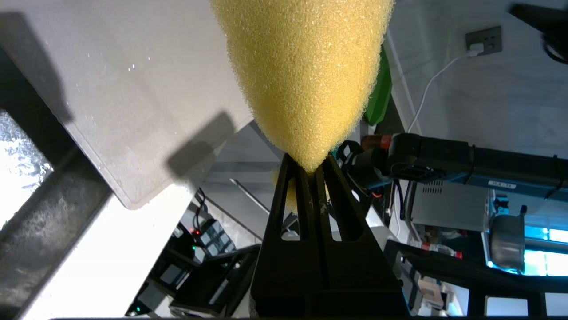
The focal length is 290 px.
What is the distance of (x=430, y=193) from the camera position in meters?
1.259

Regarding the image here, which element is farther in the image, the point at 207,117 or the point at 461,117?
the point at 461,117

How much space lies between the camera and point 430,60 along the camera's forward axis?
0.991 m

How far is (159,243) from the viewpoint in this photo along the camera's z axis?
396 millimetres

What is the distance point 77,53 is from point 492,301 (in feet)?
1.677

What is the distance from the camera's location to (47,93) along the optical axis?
298mm

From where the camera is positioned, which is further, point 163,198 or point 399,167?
point 399,167

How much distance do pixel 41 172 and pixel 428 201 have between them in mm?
1296

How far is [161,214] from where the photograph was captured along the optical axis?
1.300 ft

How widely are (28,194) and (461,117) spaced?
1319mm

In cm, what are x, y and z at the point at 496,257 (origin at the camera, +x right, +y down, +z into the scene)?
(97.1, 41.6, 129.1)

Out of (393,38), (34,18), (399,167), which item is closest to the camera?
(34,18)

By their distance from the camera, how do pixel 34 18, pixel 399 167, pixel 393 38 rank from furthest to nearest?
pixel 393 38 > pixel 399 167 > pixel 34 18

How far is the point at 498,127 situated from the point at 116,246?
131.1 centimetres

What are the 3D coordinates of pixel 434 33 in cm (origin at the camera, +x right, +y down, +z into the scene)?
(48.8, -42.4, 91.8)

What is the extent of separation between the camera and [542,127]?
104.5 cm

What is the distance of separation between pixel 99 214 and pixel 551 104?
1316 mm

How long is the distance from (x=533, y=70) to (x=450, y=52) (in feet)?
0.830

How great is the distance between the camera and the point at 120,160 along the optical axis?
0.352 m

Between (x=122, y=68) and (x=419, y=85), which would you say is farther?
(x=419, y=85)

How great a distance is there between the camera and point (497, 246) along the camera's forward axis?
126.7cm

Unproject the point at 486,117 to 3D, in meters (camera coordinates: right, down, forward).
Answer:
(0.780, -0.183, 1.091)

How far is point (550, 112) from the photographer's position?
0.988 meters
